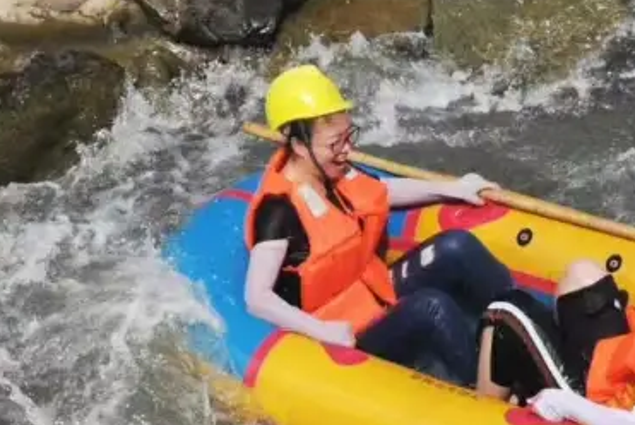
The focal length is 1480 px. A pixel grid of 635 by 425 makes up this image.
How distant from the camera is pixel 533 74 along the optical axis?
8074mm

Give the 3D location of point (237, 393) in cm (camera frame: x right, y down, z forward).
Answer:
(-30, 68, 555)

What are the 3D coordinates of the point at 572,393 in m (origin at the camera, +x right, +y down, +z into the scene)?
(0.88, 0.62, 5.07)

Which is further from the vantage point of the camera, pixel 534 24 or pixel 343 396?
pixel 534 24

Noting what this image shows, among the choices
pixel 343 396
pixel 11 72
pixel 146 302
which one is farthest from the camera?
pixel 11 72

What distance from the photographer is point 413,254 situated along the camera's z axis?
5.89m

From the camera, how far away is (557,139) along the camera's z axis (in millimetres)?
7664

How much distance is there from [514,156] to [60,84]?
2.34m

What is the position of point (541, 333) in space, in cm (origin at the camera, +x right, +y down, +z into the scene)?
(81, 43, 530)

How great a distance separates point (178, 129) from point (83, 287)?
146 centimetres

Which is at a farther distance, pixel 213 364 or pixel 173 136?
pixel 173 136

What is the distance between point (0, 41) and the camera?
26.3 feet

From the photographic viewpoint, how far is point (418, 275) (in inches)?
229

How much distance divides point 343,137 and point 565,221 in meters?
1.08

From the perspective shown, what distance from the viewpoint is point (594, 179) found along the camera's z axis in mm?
7338

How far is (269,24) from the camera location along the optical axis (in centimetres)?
824

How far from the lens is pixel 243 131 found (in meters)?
7.54

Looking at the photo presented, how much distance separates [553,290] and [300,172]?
1.16 m

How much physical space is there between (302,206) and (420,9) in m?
3.13

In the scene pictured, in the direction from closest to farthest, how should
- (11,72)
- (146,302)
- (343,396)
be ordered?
1. (343,396)
2. (146,302)
3. (11,72)

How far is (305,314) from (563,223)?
1.20m

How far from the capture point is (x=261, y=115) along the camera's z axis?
7.97 metres

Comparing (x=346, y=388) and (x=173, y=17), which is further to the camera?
(x=173, y=17)
